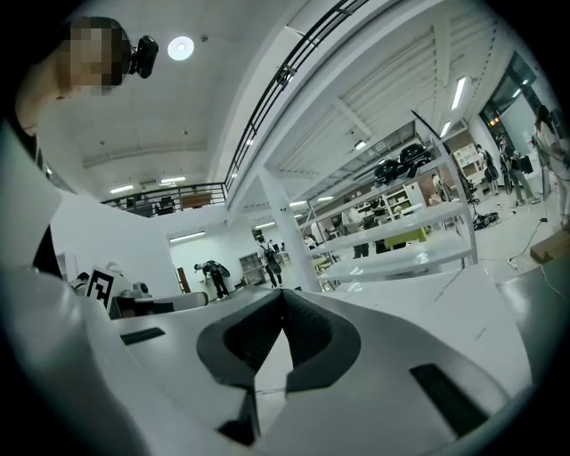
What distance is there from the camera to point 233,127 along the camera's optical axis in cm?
388.2

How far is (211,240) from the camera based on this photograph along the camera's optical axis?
4575mm

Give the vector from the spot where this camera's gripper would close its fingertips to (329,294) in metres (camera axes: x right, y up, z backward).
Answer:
(0.207, -0.259, -0.436)

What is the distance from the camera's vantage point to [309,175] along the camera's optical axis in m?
3.730

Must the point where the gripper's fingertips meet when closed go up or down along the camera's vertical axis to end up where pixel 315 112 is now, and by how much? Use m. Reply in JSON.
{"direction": "up", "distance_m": 1.474}

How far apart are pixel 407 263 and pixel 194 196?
5.076 metres

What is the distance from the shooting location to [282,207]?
2.118 metres

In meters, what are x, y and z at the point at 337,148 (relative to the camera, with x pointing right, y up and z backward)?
(1.253, 1.805, -2.810)

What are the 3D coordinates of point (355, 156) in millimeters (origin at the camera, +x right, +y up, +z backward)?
(710, 685, -1172)

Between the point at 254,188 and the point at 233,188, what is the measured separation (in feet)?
2.019

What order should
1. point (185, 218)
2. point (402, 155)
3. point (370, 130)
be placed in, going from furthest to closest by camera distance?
point (185, 218), point (370, 130), point (402, 155)

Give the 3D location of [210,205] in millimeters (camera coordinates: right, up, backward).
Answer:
(-2511, 650, -4176)

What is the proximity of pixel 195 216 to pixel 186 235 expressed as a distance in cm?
97.8

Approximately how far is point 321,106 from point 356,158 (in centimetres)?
80.1

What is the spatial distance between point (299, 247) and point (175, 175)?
6819 mm

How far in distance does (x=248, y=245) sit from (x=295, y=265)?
11.786 feet

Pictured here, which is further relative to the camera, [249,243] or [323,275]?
[249,243]

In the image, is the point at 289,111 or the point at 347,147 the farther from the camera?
the point at 347,147

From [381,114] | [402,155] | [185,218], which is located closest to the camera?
[402,155]

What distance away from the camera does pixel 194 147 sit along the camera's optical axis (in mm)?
4248

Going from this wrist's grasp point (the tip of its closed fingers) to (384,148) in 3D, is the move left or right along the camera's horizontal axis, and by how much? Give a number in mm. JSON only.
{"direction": "right", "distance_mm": 1154}

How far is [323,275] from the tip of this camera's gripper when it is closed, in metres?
2.114

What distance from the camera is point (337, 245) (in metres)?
1.679

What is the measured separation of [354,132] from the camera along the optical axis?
231.6 centimetres

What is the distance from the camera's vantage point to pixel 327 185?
199.2 cm

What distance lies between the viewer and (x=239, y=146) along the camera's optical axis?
3.076 metres

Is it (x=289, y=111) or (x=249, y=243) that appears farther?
(x=249, y=243)
